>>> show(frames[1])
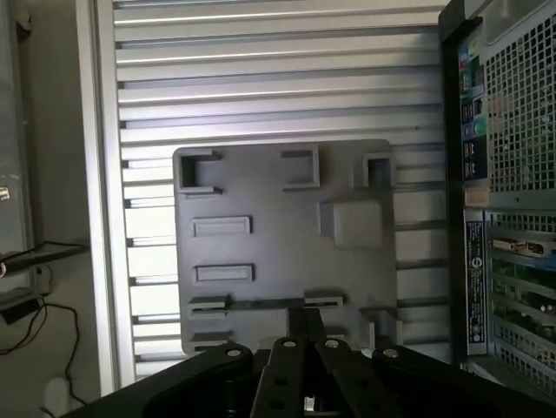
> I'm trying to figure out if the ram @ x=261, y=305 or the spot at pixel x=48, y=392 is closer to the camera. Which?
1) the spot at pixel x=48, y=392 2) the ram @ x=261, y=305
2
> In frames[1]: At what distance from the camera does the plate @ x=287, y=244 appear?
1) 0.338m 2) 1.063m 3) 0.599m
1
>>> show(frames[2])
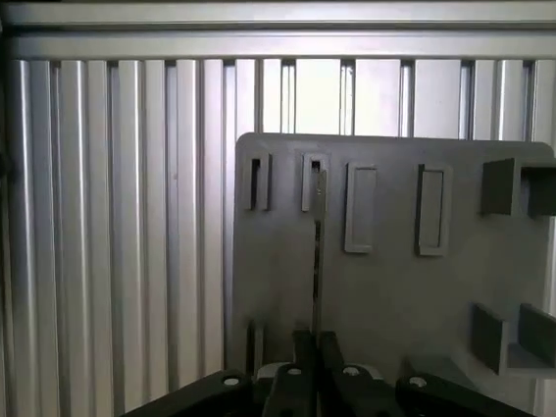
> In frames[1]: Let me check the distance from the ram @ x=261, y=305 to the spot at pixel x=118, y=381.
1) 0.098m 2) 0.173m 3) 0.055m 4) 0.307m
2
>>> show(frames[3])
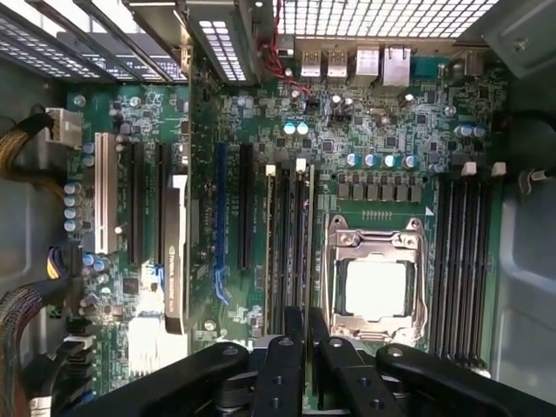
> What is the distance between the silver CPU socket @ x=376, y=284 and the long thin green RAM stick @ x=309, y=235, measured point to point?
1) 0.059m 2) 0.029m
1
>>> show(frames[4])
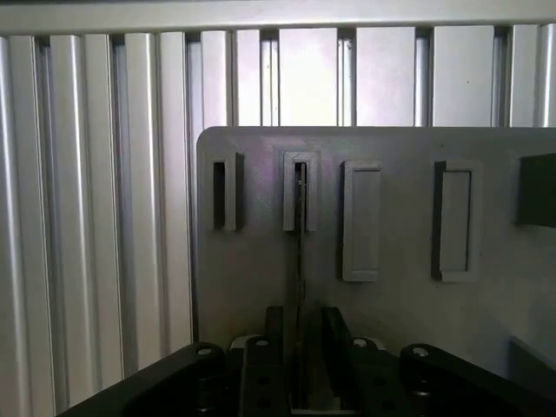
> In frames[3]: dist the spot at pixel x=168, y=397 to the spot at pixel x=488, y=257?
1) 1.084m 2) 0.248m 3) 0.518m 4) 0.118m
2
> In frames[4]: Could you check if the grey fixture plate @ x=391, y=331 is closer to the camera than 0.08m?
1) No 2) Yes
1
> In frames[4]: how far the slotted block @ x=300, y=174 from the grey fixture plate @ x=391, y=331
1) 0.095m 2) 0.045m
1
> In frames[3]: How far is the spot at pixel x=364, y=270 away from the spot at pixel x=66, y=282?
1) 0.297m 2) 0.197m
2
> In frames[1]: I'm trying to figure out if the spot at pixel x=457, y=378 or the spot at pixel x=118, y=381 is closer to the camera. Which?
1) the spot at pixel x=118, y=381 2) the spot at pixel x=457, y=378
2
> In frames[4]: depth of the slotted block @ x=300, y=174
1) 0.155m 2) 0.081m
1
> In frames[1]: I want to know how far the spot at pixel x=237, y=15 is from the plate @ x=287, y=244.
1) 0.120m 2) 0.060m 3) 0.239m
3
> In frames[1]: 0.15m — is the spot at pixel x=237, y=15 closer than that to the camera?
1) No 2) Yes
1
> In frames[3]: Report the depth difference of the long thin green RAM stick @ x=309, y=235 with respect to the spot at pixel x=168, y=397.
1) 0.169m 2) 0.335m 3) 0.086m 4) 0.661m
1
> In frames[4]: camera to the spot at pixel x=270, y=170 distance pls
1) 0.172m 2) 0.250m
1
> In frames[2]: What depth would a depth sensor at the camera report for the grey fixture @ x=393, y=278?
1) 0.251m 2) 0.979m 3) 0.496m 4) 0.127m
1
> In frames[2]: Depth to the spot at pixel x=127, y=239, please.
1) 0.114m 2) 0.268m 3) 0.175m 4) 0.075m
2
